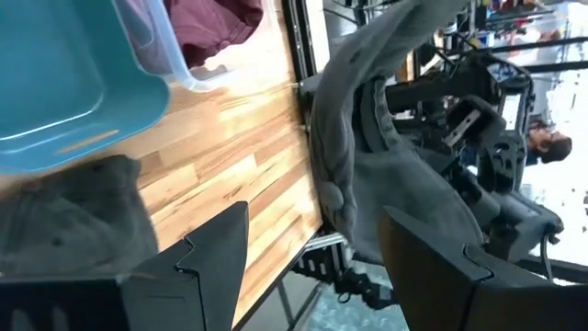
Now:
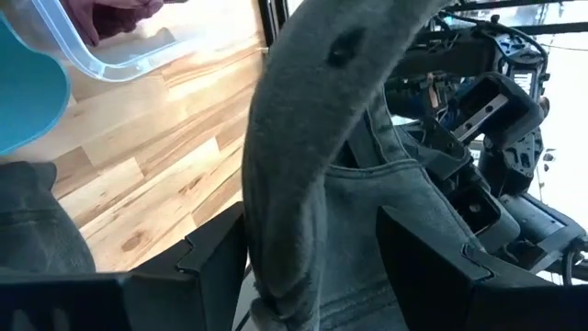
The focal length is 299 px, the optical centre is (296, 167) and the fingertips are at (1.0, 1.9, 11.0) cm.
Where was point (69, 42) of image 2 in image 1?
[176, 65]
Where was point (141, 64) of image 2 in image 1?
[215, 82]
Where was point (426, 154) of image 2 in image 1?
[424, 153]
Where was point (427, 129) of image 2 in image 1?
[424, 138]
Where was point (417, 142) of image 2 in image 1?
[417, 146]
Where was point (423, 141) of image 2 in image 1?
[421, 145]
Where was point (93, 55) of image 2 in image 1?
[189, 73]
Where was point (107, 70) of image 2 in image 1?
[196, 84]
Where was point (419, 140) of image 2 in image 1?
[419, 145]
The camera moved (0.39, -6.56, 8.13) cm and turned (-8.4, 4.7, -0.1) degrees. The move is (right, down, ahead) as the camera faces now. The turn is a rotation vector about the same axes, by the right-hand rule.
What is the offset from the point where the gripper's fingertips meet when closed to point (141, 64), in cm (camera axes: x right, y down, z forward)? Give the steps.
Match in image 1: (215, 82)
Lens distortion: small
With the camera's turn undone = (215, 82) rotated by (8.4, -4.7, 0.1) degrees = (183, 29)
Shift in x = 183 − 141 = 42 px
Pixels from centre = 183 − 296 = -113 px
Depth = (focal length × move right − pixels from centre × move ahead) ÷ shift = (299 × 0.39 − (-113) × 8.13) ÷ 42 = (116.61 − (-918.69)) ÷ 42 = 1035.3 ÷ 42 = 24.6 cm
Right of the camera ≈ -12.9 cm
Down from the camera ≈ -8.5 cm
From the fingertips = (right, down, depth) − fingertips = (-12.9, -8.5, 24.6) − (1.0, 1.9, 11.0) = (-13.9, -10.4, 13.6) cm
Is that point where the fingertips would close? no
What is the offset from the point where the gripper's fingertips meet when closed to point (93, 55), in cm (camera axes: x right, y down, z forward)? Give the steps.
Match in image 1: (189, 73)
Lens distortion: small
With the camera's turn undone = (189, 73) rotated by (8.4, -4.7, 0.1) degrees = (153, 17)
Shift in x = 153 − 93 = 60 px
Pixels from centre = 153 − 296 = -143 px
Depth = (focal length × move right − pixels from centre × move ahead) ÷ shift = (299 × 0.39 − (-143) × 8.13) ÷ 60 = (116.61 − (-1162.59)) ÷ 60 = 1279.2 ÷ 60 = 21.3 cm
Right of the camera ≈ -14.7 cm
Down from the camera ≈ -8.1 cm
From the fingertips = (right, down, depth) − fingertips = (-14.7, -8.1, 21.3) − (1.0, 1.9, 11.0) = (-15.7, -10.0, 10.3) cm
Is that point where the fingertips would close? no
